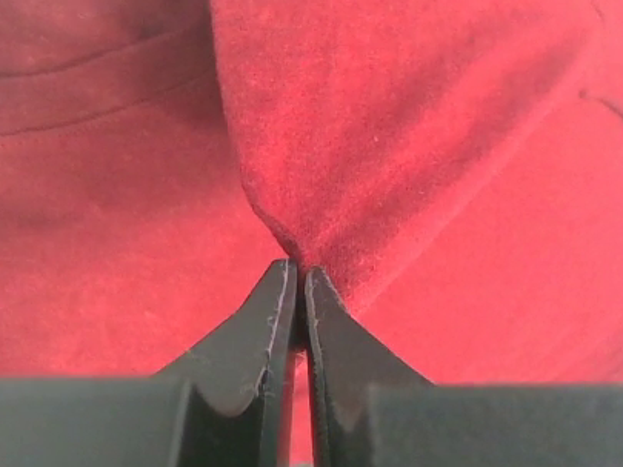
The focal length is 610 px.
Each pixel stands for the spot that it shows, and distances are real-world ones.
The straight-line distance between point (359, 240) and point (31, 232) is 11 cm.
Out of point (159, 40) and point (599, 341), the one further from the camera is point (599, 341).
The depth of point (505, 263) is 35 cm.
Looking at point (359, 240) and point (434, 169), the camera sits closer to point (359, 240).
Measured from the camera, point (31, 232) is 21 cm away.
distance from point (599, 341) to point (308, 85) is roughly 36 cm
